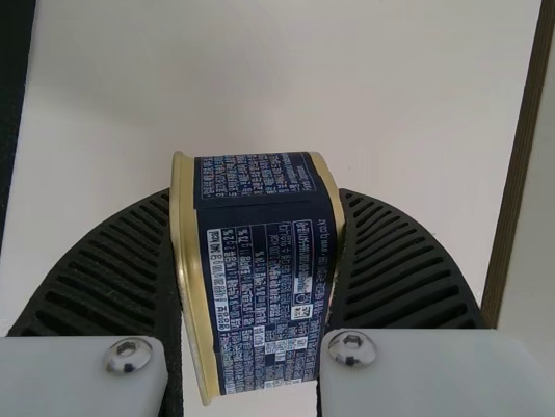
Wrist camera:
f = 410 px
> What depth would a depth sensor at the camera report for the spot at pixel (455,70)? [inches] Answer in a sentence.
It's about 9.9 inches away.
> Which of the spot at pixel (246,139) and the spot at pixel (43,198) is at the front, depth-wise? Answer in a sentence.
I'd say the spot at pixel (43,198).
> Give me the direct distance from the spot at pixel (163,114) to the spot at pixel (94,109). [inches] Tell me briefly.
Around 1.2 inches, point to point.
